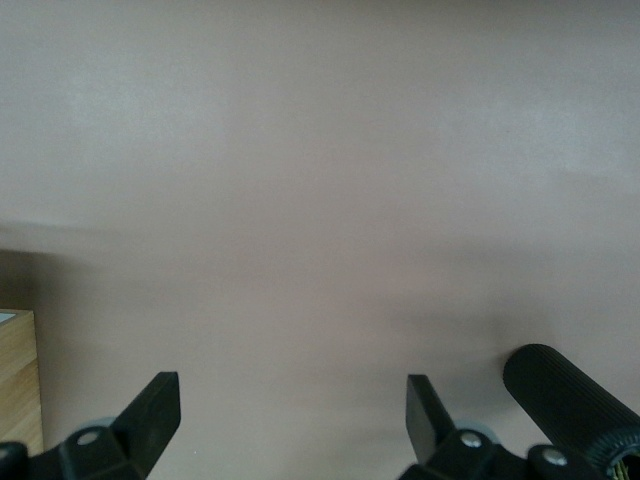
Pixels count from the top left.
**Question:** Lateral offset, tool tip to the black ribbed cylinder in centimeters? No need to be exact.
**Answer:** right by 31cm

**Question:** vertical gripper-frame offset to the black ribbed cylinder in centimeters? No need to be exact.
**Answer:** down by 17cm

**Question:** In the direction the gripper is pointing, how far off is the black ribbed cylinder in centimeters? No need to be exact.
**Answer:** about 25cm

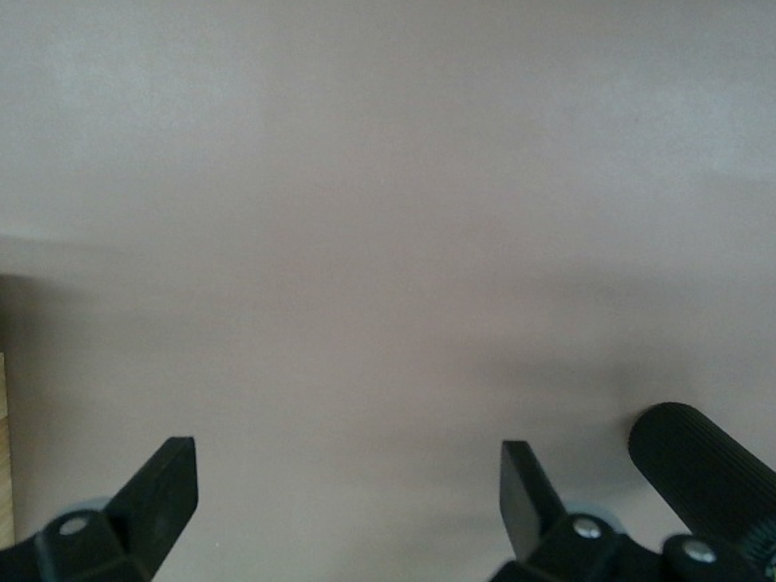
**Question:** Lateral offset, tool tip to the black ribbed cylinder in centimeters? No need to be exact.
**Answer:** right by 31cm

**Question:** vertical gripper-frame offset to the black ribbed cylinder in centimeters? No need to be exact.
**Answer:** down by 17cm

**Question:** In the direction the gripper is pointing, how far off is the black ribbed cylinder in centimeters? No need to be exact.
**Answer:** about 26cm

